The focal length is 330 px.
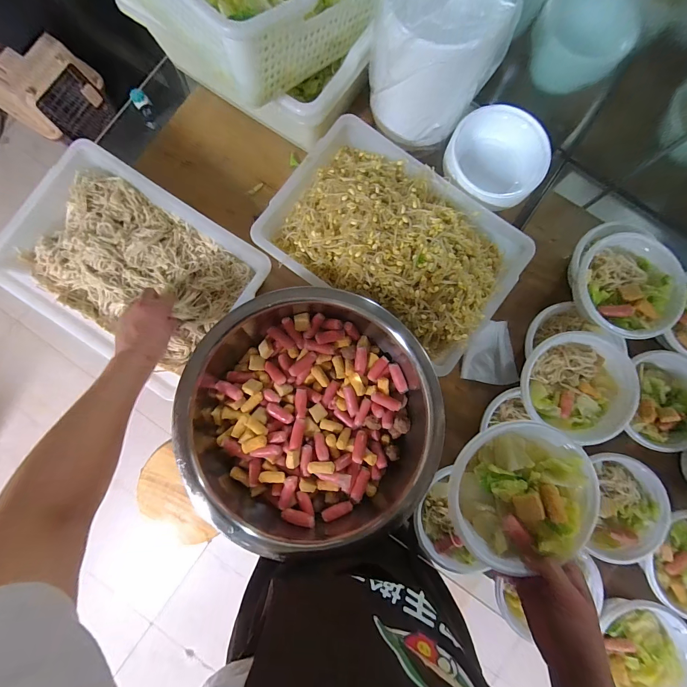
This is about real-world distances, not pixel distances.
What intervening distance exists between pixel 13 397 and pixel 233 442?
1.49m

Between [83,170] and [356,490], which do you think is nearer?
[356,490]

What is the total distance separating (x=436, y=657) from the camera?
27.4cm

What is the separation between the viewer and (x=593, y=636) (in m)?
0.32

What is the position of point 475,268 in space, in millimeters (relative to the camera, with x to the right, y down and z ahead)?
(212, -121, 526)

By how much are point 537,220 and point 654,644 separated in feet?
2.43

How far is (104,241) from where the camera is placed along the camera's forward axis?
538mm

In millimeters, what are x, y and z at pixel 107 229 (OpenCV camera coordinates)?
(-395, -190, 547)

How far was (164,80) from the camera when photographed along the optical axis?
4.082 feet

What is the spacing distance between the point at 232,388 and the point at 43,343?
1.38 m

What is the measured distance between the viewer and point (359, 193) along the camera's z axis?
0.52m

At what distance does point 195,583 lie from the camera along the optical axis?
4.104 ft

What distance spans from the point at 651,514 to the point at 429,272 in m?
0.53

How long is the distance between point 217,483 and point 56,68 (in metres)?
1.49

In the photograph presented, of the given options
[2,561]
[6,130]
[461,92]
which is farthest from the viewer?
[6,130]

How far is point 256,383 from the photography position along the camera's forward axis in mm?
529

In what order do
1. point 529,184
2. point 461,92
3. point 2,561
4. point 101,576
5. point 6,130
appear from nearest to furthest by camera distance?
point 2,561, point 461,92, point 529,184, point 101,576, point 6,130

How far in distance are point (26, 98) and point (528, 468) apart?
5.696ft

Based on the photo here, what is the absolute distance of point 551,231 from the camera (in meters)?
0.62

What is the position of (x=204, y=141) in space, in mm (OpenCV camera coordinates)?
(-286, -413, 670)

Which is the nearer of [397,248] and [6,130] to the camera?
[397,248]

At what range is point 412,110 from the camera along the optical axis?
20.80 inches

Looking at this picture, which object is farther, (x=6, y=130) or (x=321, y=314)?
(x=6, y=130)
